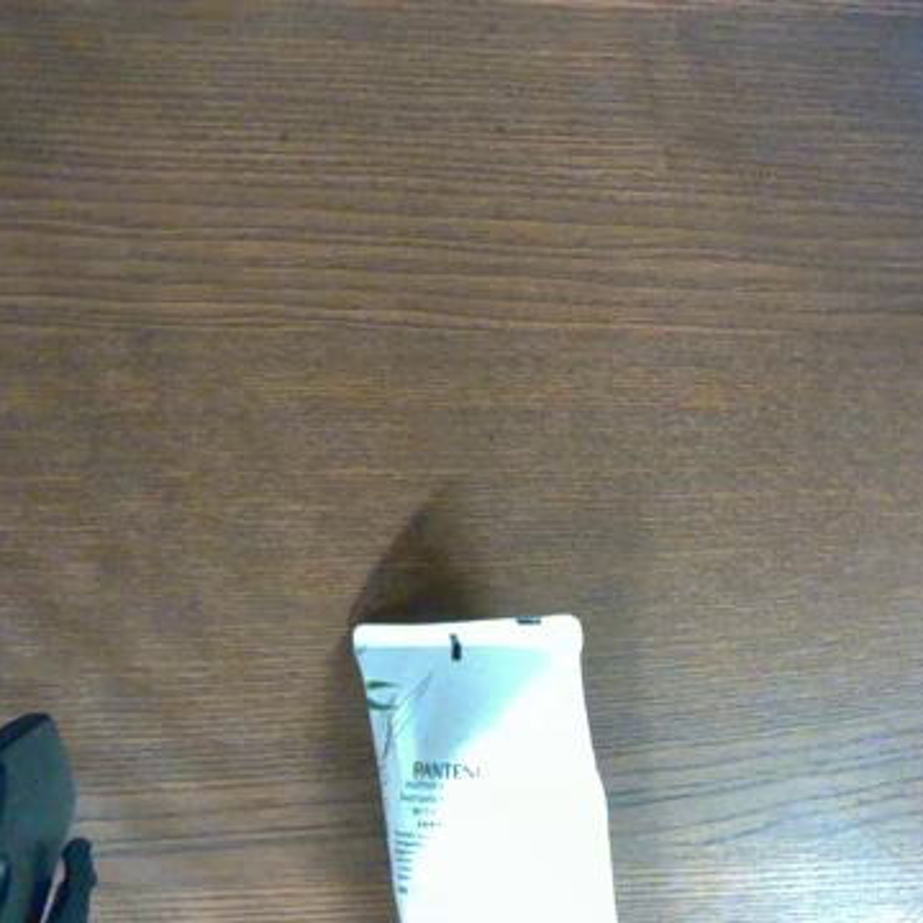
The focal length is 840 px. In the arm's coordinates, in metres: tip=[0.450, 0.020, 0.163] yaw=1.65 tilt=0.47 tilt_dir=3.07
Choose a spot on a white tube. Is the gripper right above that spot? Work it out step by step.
White tube: at (493, 785)
Where the gripper would land: (446, 572)
Error right in the image ~ 0.012 m
Error up in the image ~ -0.055 m
Image right, in the arm's axes = (cos(yaw), sin(yaw)) = (cos(1.65), sin(1.65)) = (-0.079, 0.997)
Image up, in the arm's axes = (-sin(yaw), cos(yaw)) = (-0.997, -0.079)
Move = error right * image right + error up * image up = 0.012 * (-0.079, 0.997) + (-0.055) * (-0.997, -0.079) = (0.054, 0.016) m
New position = tip + move = (0.450, 0.020) + (0.054, 0.016) = (0.504, 0.036) m
Length of the move = sqrt(0.054**2 + 0.016**2) = 0.056 m
Lined up (within 0.02 m)? 0.056 >= 0.02, so no
